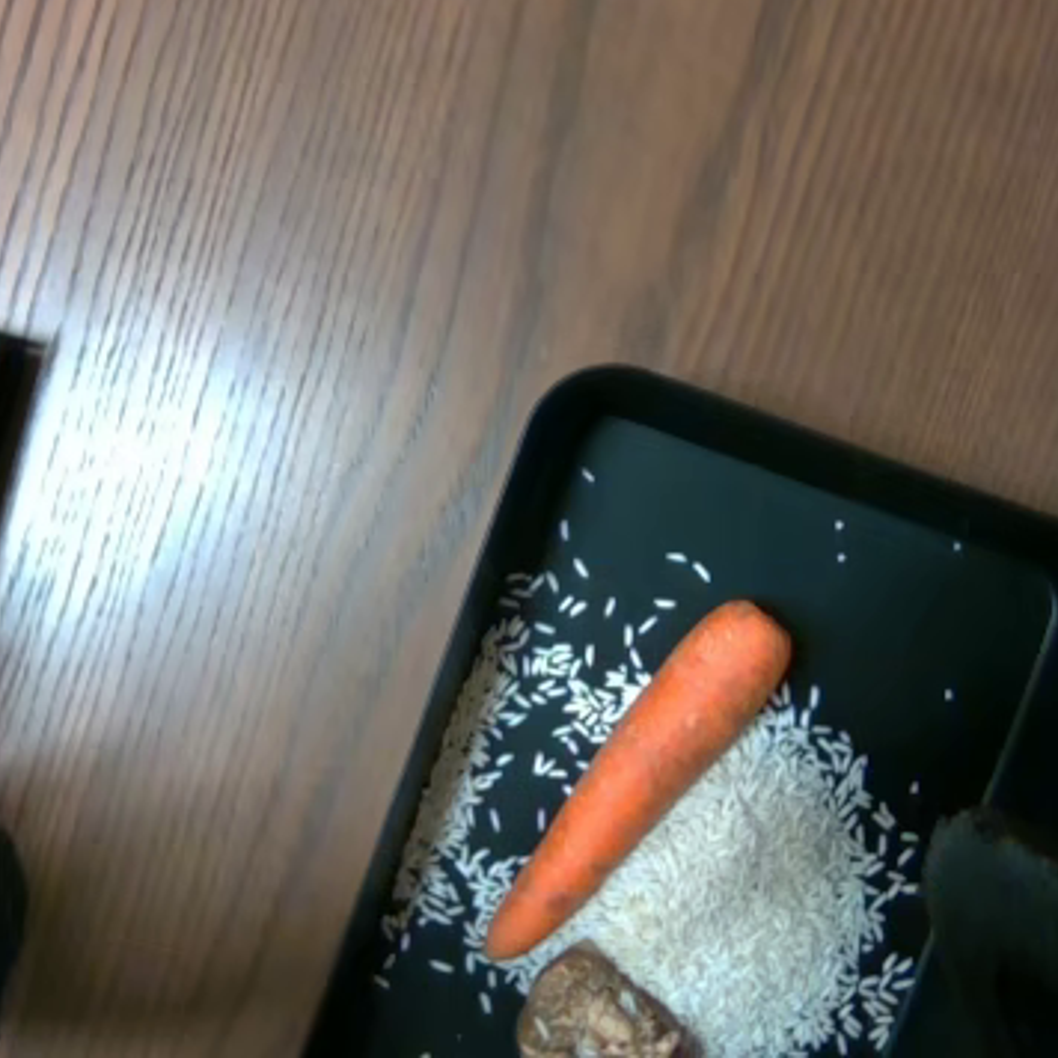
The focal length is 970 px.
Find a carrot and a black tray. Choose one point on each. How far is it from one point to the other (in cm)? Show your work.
Carrot: pixel (702, 699), depth ≈ 27.7 cm
Black tray: pixel (982, 622), depth ≈ 29.8 cm
Offset in the image plane ≈ 9.4 cm
Depth offset = 29.8 - 27.7 = 2.1 cm
Distance = √(offset in the image plane² + depth offset²) = √(9.4² + 2.1²) = 9.6 cm
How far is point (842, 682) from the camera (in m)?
0.30
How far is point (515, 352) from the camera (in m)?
0.30
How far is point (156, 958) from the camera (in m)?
0.32
